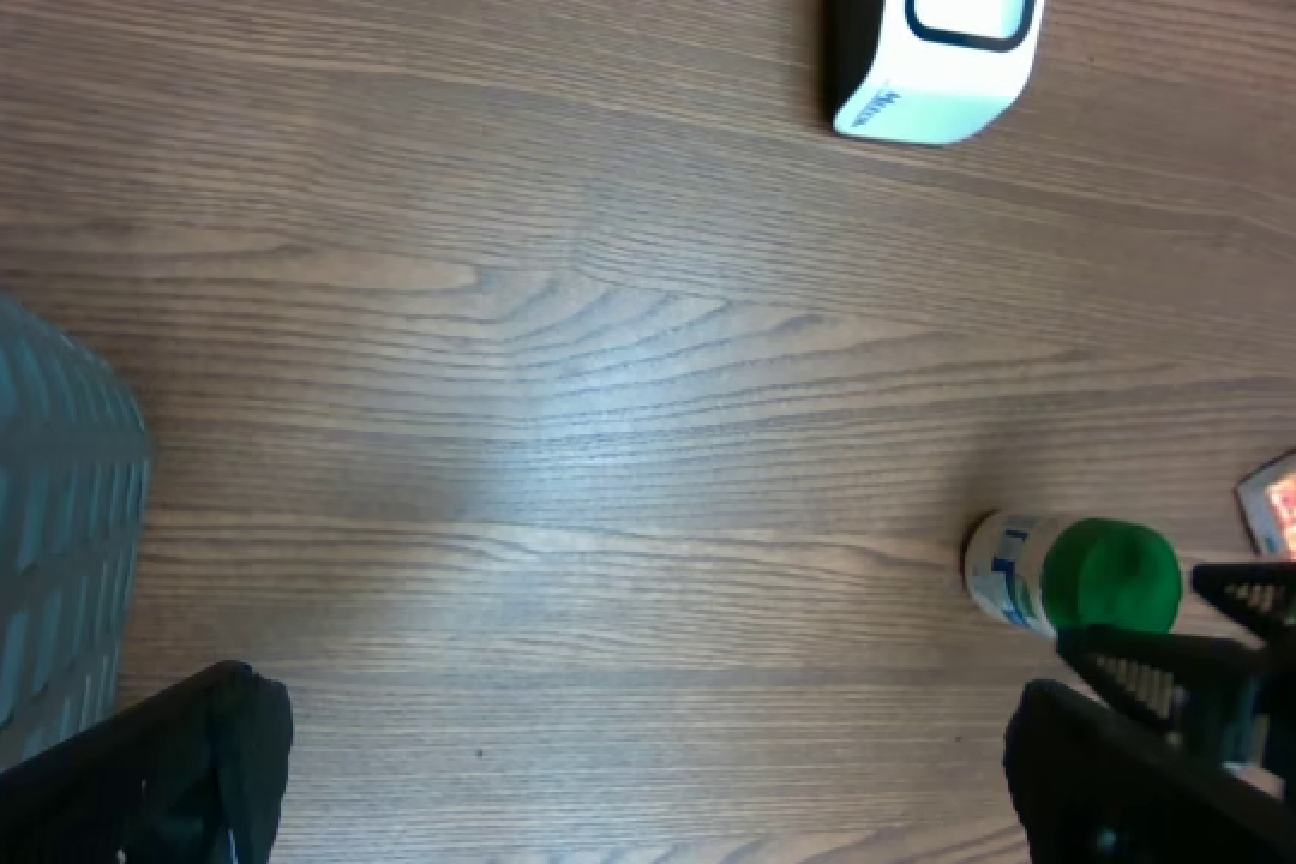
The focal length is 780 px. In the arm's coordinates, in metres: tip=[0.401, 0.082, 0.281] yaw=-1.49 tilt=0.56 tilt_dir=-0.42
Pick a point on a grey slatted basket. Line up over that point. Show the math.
Grey slatted basket: pixel (8, 442)
Going straight down, the gripper lands at: (461, 518)
Error right in the picture ≈ -0.113 m
Error up in the picture ≈ 0.032 m
Picture right, in the arm's axes = (cos(yaw), sin(yaw)) = (cos(-1.49), sin(-1.49)) = (0.081, -0.997)
Picture up, in the arm's axes = (-sin(yaw), cos(yaw)) = (0.997, 0.081)
Move = error right × picture right + error up × picture up = -0.113 × (0.081, -0.997) + 0.032 × (0.997, 0.081) = (0.023, 0.115) m
Goal = tip + move = (0.401, 0.082) + (0.023, 0.115) = (0.424, 0.197) m
Distance to move = √(0.023² + 0.115²) = 0.117 m
Already lined up (within 0.02 m)? 0.117 ≥ 0.02, so no
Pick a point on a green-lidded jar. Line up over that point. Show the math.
Green-lidded jar: pixel (1059, 572)
Going straight down, the gripper lands at: (461, 518)
Error right in the picture ≈ 0.281 m
Error up in the picture ≈ -0.025 m
Picture right, in the arm's axes = (cos(yaw), sin(yaw)) = (cos(-1.49), sin(-1.49)) = (0.081, -0.997)
Picture up, in the arm's axes = (-sin(yaw), cos(yaw)) = (0.997, 0.081)
Move = error right × picture right + error up × picture up = 0.281 × (0.081, -0.997) + (-0.025) × (0.997, 0.081) = (-0.002, -0.282) m
Goal = tip + move = (0.401, 0.082) + (-0.002, -0.282) = (0.399, -0.200) m
Distance to move = √((-0.002)² + (-0.282)²) = 0.282 m
Already lined up (within 0.02 m)? 0.282 ≥ 0.02, so no
